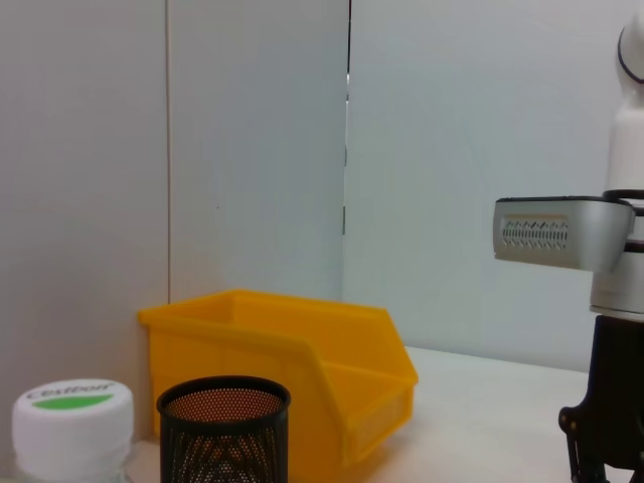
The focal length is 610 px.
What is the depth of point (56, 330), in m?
0.47
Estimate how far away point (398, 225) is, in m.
0.90
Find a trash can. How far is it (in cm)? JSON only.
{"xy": [293, 352], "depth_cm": 46.5}
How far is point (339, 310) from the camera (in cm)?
58.8
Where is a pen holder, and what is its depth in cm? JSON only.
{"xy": [223, 428], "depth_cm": 34.8}
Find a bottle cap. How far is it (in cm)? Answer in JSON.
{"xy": [73, 421], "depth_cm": 16.2}
